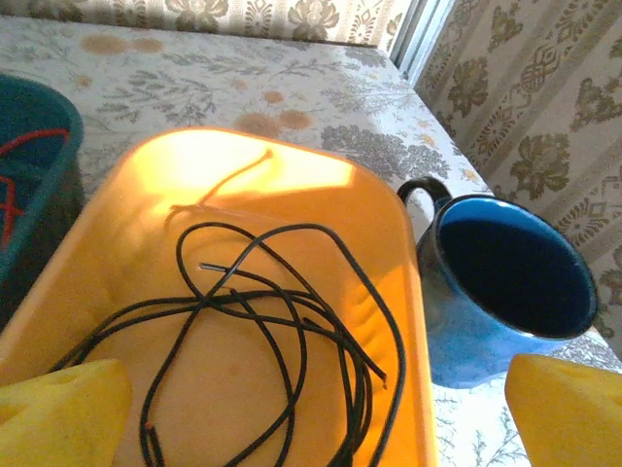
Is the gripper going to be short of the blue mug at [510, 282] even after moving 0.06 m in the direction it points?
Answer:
yes
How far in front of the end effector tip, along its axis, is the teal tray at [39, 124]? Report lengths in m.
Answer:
approximately 0.158 m
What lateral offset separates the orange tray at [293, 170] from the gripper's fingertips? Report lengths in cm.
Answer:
left 1.3 cm
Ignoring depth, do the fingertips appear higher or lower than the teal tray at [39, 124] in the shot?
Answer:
lower
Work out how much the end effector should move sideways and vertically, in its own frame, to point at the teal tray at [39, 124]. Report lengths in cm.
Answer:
left 16.1 cm / up 3.7 cm
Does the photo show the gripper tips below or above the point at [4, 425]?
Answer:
above
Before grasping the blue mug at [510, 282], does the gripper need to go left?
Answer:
no
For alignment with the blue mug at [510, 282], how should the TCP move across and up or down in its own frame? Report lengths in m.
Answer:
right 0.124 m / down 0.057 m
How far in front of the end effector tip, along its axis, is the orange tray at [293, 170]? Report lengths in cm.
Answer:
approximately 16.6 cm
